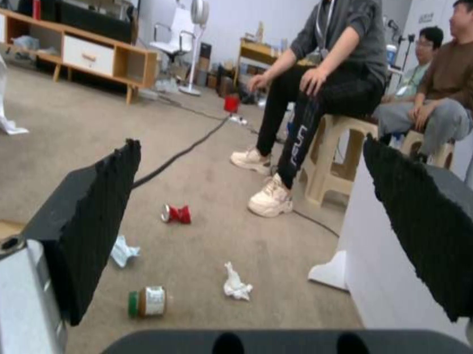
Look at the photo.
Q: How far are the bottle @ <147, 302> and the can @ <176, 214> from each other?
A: 41.3cm.
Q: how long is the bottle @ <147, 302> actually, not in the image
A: 9.4cm.
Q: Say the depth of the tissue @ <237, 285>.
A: 83.8cm.
